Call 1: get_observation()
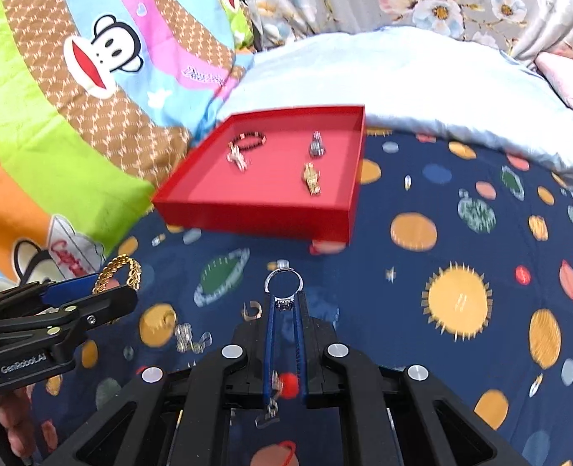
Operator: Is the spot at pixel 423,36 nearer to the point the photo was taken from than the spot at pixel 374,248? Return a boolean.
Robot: False
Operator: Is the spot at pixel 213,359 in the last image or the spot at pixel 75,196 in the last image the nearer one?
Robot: The spot at pixel 213,359 in the last image.
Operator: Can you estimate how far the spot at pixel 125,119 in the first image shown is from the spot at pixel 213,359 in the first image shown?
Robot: Roughly 48.5 cm.
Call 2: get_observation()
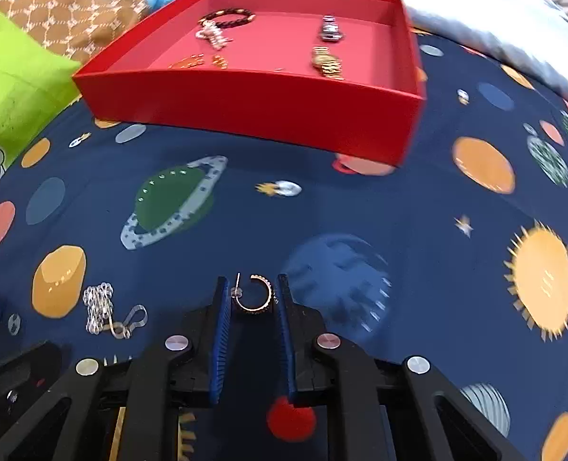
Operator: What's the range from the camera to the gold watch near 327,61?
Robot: Roughly 20.8 cm.
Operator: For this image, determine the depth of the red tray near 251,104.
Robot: Roughly 15.2 cm.
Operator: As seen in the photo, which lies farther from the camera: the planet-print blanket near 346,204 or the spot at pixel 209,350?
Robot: The planet-print blanket near 346,204.
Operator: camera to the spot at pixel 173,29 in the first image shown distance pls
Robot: Roughly 49.5 cm.
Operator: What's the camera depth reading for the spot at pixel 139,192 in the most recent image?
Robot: Roughly 16.2 cm.
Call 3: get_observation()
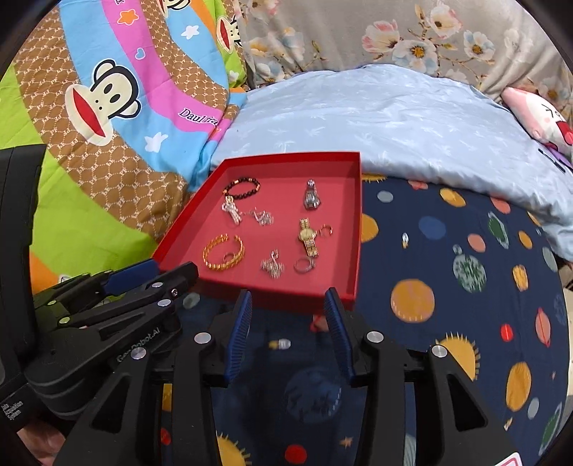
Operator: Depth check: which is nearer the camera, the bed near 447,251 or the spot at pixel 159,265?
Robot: The bed near 447,251.
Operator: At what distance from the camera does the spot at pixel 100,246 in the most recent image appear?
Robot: Roughly 25.2 cm.
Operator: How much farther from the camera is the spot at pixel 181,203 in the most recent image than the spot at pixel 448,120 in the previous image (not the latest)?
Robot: 18.4 cm.
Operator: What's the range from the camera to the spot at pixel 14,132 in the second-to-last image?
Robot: Roughly 18.5 cm.
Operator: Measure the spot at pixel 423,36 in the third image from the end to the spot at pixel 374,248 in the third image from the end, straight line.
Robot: Roughly 102.6 cm.
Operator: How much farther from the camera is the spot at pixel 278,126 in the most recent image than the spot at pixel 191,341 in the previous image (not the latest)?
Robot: 37.6 cm.
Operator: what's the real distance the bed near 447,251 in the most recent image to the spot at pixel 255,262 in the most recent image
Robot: Roughly 24.5 cm.
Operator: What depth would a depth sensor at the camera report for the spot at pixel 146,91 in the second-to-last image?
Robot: Roughly 16.1 cm.
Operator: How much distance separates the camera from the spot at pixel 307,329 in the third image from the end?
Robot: Roughly 9.1 cm.
